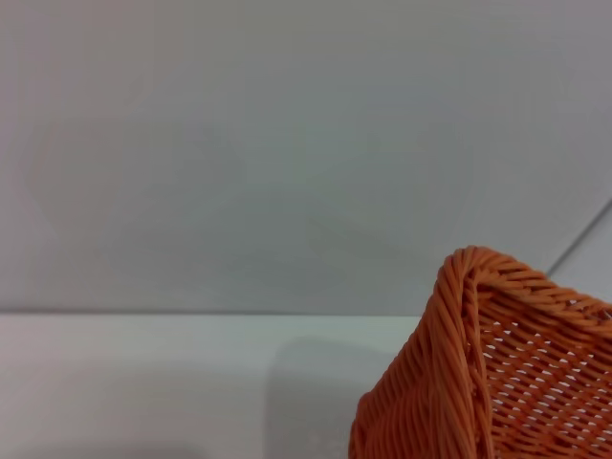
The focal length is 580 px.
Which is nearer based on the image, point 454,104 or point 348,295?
point 454,104

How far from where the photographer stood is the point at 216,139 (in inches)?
11.15

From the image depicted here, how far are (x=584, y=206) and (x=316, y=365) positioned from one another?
19.8 cm

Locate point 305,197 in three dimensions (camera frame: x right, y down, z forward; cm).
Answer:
(0.3, -1.9, 32.4)

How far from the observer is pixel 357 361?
397 mm

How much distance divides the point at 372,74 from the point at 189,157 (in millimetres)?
97

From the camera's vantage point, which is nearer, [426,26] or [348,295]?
[426,26]

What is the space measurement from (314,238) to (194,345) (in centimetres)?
10.2

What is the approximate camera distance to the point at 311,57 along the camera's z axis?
258mm

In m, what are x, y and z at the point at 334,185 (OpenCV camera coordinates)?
(0.019, -0.026, 0.320)

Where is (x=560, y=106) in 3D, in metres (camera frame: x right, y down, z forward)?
(0.134, -0.065, 0.302)

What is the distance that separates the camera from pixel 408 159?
12.33 inches

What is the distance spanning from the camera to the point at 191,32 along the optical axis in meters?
0.241

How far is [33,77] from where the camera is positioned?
0.247m

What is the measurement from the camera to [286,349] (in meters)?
0.386

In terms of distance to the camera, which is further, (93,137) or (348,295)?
(348,295)

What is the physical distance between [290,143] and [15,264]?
172 millimetres

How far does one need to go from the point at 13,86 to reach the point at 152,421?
0.189m

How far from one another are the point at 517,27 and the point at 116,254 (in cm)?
24.0

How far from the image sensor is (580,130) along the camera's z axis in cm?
31.7

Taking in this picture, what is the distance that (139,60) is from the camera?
0.811 ft
